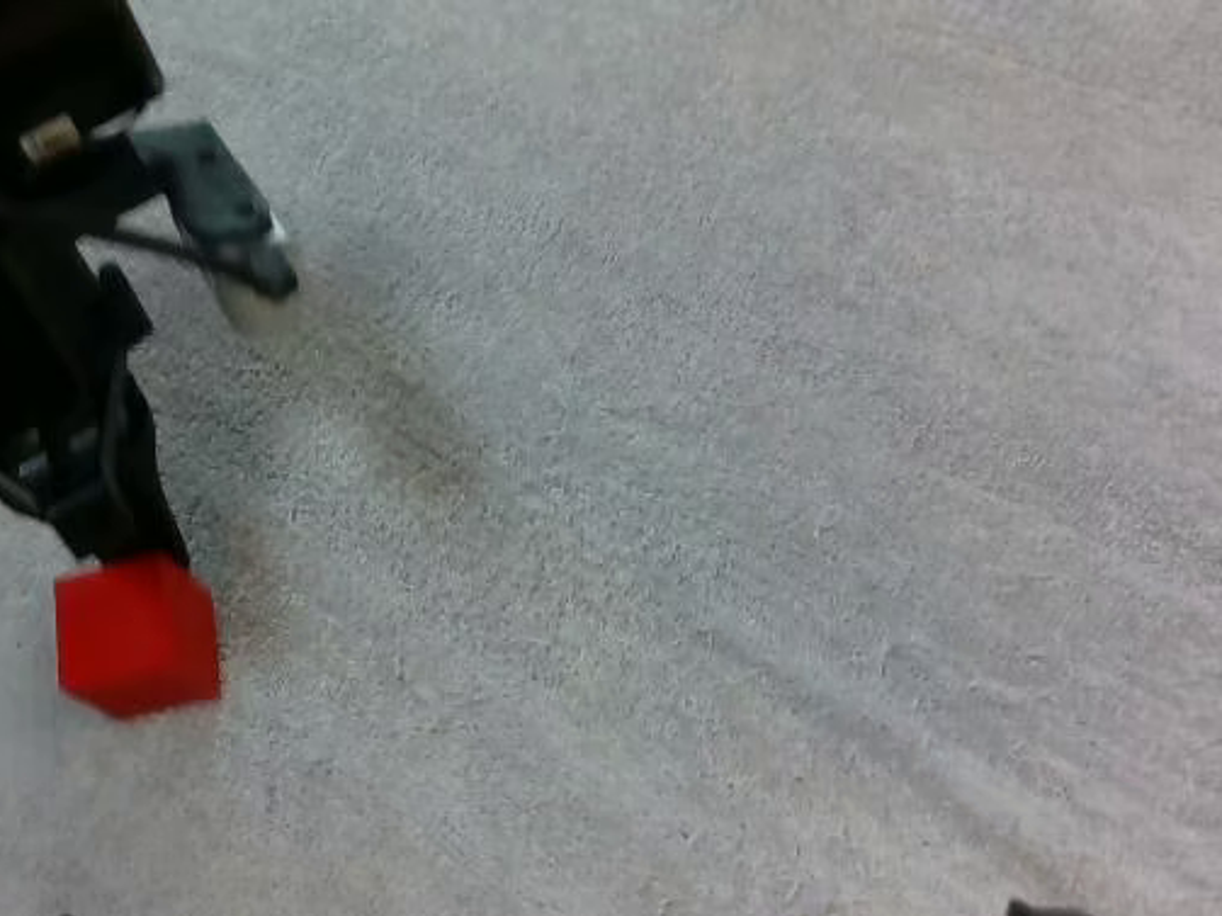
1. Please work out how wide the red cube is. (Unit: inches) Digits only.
2.1
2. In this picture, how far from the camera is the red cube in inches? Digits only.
18.4
